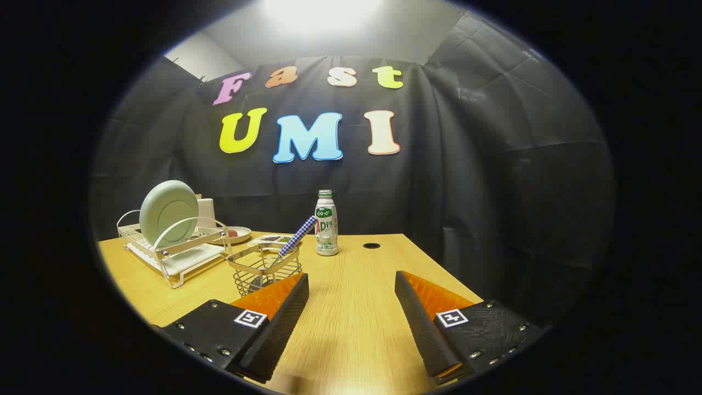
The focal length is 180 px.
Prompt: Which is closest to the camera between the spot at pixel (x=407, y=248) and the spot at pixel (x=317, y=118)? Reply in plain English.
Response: The spot at pixel (x=407, y=248) is in front.

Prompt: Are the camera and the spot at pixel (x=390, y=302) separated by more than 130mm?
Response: Yes.

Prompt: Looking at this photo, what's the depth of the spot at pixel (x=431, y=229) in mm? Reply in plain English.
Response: The camera is 770mm from the spot at pixel (x=431, y=229).

